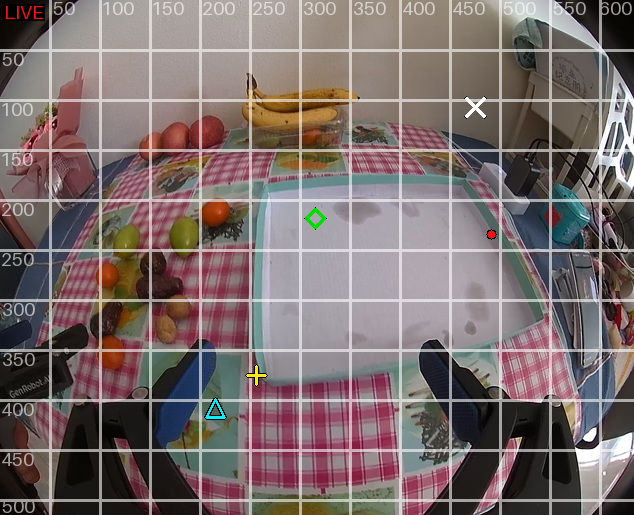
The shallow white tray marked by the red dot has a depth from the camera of 26.0cm.
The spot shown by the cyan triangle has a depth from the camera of 17.4cm.
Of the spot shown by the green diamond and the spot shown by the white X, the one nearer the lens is the spot shown by the green diamond.
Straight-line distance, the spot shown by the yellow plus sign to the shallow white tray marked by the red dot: 32.6cm.
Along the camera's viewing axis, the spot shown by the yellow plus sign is 19.4cm out.
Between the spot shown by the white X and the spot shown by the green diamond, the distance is 56.0cm.
